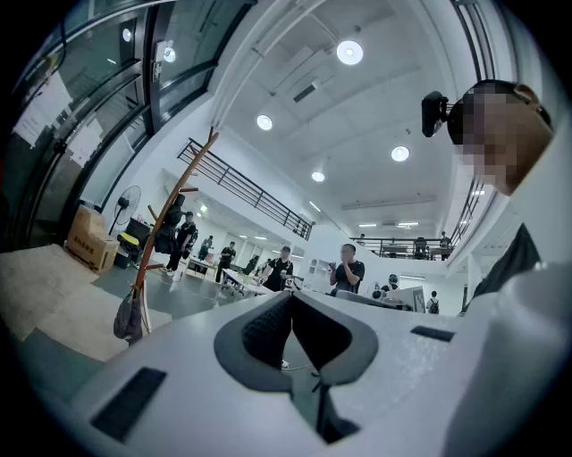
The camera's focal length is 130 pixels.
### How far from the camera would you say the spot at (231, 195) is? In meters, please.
4.115 meters

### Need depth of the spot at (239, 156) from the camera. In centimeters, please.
438.3 centimeters

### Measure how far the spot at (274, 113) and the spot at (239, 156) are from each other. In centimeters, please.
197.6 centimeters

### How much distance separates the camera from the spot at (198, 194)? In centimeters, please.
383.6 centimeters

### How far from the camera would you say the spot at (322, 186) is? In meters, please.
6.648 meters

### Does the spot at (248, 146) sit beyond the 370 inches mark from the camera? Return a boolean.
false

